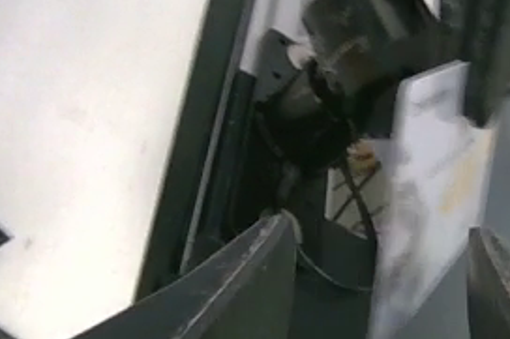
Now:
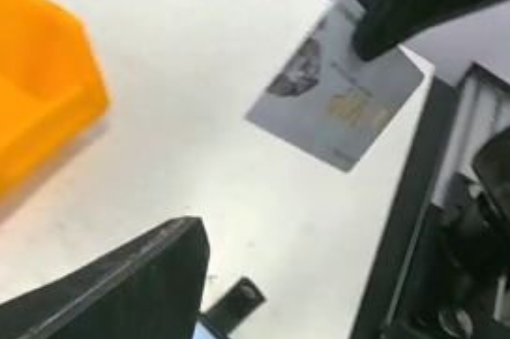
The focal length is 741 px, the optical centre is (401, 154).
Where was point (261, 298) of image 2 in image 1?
[2, 237]
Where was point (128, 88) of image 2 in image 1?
out of view
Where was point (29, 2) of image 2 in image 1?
out of view
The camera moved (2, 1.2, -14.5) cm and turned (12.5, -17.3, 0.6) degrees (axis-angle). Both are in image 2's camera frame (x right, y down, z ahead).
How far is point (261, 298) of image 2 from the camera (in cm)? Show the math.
Match in image 1: (2, 237)
Lens distortion: small
Without the rotation = (2, 237) rotated by (-12.5, 17.3, -0.6) degrees = (248, 393)
Disparity in y = 393 − 298 = 95 px
Pixels from centre = 393 − 154 = 239 px
Depth = (focal length × move down − pixels from centre × move ahead) / disparity = (741 × 1.2 − 239 × (-14.5)) / 95 = (889.2 − (-3465.5)) / 95 = 4354.7 / 95 = 45.8 cm
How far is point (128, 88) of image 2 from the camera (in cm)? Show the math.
Match in image 1: out of view, so can't triangulate
Depth ≈ 58.1 cm
